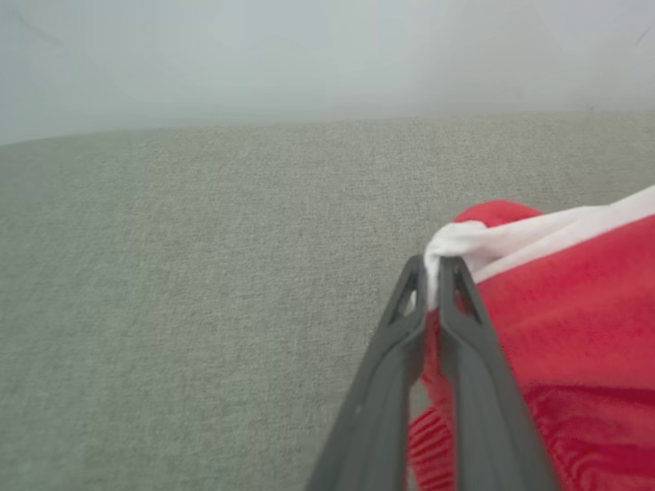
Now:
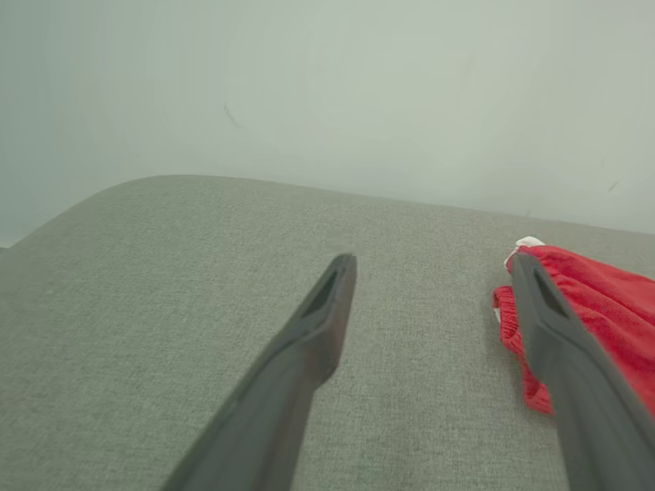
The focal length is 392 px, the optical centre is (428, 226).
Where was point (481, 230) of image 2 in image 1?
[459, 174]
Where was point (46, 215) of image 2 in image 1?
out of view
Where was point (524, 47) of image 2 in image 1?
out of view
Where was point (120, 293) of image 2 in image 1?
out of view
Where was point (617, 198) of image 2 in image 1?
out of view
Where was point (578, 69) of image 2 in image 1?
out of view
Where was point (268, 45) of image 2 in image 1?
out of view
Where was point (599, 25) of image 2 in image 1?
out of view
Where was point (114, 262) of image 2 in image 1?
out of view
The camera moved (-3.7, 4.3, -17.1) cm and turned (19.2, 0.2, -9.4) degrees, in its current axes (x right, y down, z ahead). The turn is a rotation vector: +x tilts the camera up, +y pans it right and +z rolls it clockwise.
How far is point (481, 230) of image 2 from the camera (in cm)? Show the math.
Match in image 1: (459, 174)
Lens distortion: small
Corrected for the turn = (459, 174) rotated by (-19.2, -0.2, 9.4) degrees = (455, 312)
Parallax in y = 312 - 230 = 82 px
Pixels from centre = 312 - 226 = 86 px
Depth = (focal length * move down - pixels from centre * move ahead) / parallax = (392 * 4.3 - 86 * (-17.1)) / 82 = (1685.6 - (-1470.6)) / 82 = 3156.2 / 82 = 38.5 cm
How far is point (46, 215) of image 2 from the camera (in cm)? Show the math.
Match in image 1: out of view, so can't triangulate
Depth by eye ~ 59.6 cm
